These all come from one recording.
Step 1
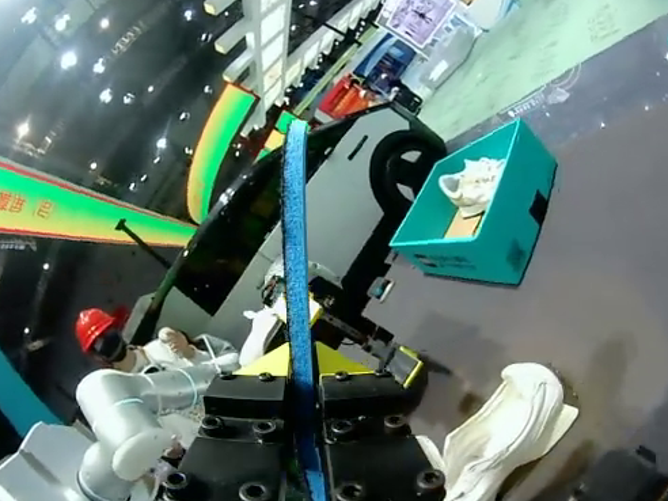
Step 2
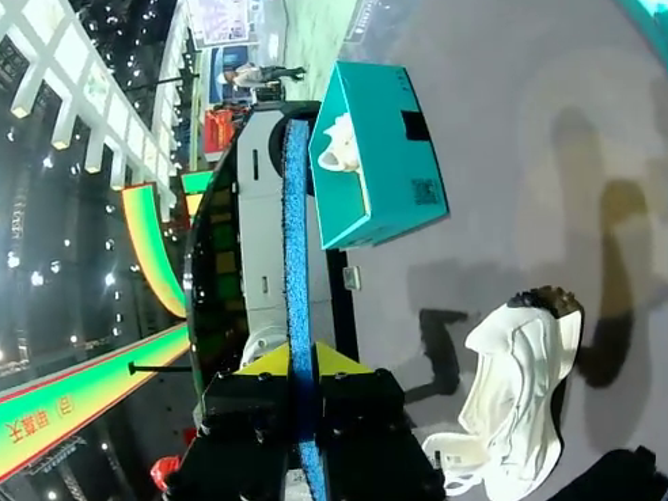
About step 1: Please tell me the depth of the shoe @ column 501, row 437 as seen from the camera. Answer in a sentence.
From the lens, the shoe @ column 501, row 437 is about 0.23 m away.
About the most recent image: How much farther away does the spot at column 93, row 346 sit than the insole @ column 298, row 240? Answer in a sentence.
The range offset of the spot at column 93, row 346 beyond the insole @ column 298, row 240 is 4.14 m.
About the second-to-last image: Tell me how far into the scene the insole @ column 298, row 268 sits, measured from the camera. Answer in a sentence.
The insole @ column 298, row 268 appears at a camera distance of 0.09 m.
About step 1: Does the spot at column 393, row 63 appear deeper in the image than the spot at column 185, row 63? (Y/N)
Y
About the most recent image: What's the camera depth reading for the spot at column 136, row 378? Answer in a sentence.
Judging by eye, the spot at column 136, row 378 is 5.05 m from the camera.
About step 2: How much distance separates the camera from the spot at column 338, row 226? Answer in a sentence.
The distance from the camera to the spot at column 338, row 226 is 0.77 m.
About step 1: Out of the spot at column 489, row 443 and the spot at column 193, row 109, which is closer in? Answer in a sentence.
Of the spot at column 489, row 443 and the spot at column 193, row 109, the one in front from the camera's view is the spot at column 489, row 443.
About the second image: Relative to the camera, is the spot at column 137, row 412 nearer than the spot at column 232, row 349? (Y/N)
N
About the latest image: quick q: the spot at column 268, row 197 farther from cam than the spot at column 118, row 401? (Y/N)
N
